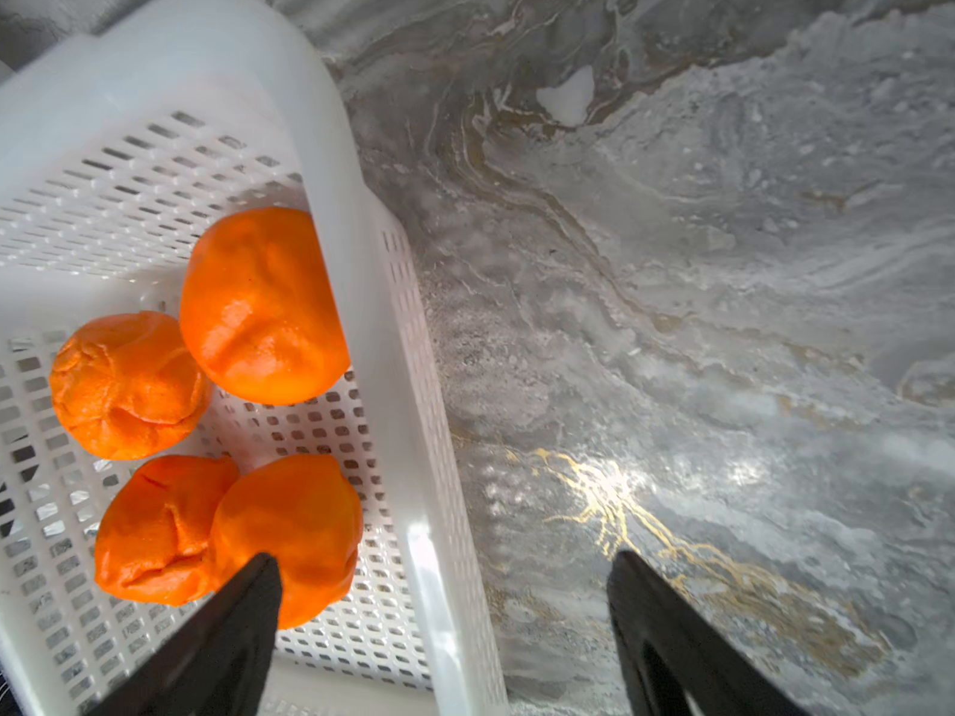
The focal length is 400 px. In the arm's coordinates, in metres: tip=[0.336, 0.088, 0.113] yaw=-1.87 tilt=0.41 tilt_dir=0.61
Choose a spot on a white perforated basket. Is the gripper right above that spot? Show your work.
White perforated basket: pixel (174, 122)
Going straight down, the gripper lands at: (523, 415)
Offset right in the image ≈ -0.082 m
Offset up in the image ≈ 0.101 m
Image right, in the arm's axes = (cos(yaw), sin(yaw)) = (cos(-1.87), sin(-1.87)) = (-0.295, -0.956)
Image up, in the arm's axes = (-sin(yaw), cos(yaw)) = (0.956, -0.295)
Move = offset right * image right + offset up * image up = -0.082 * (-0.295, -0.956) + 0.101 * (0.956, -0.295) = (0.121, 0.049) m
New position = tip + move = (0.336, 0.088) + (0.121, 0.049) = (0.457, 0.137) m
Distance to move = sqrt(0.121^2 + 0.049^2) = 0.131 m
Lined up (within 0.02 m)? 0.131 >= 0.02, so no
